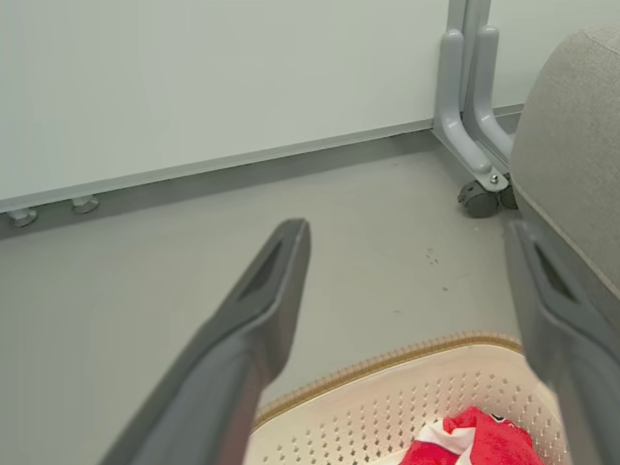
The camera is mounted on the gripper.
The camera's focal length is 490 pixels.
Q: What's the depth of the basket at (374, 404) in this frame?
A: 446 mm.
Q: Does the surface at (339, 318) lie farther from the camera than the surface at (267, 281)?
A: Yes.
Q: From the surface at (477, 154), how far is the basket at (374, 404)?
A: 471 mm.
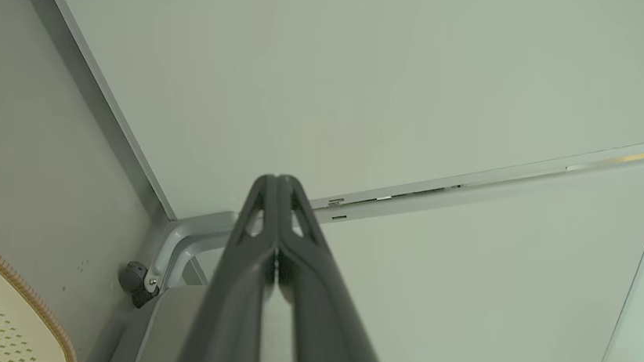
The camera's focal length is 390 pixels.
Q: What's the depth of the surface at (79, 242) in this frame?
A: 684 mm.
Q: Does the rails at (508, 179) lie farther from the camera than the surface at (555, 48)?
A: Yes.
Q: From the rails at (508, 179), how far is the surface at (345, 85)?
A: 443 mm.
